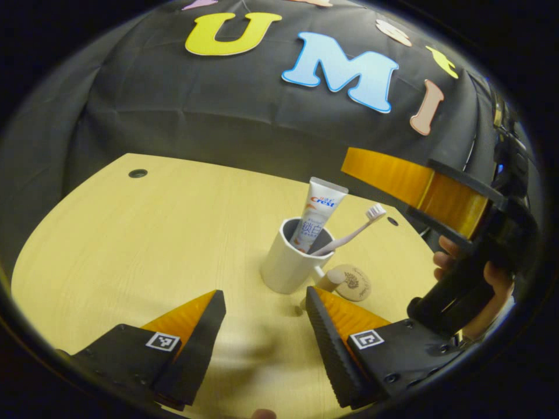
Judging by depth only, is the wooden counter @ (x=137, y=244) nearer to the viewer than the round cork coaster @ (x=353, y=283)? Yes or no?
Yes.
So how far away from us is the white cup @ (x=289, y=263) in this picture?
The white cup @ (x=289, y=263) appears at a camera distance of 21.5 centimetres.
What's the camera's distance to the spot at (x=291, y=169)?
The camera sees the spot at (x=291, y=169) at a depth of 61.5 centimetres.
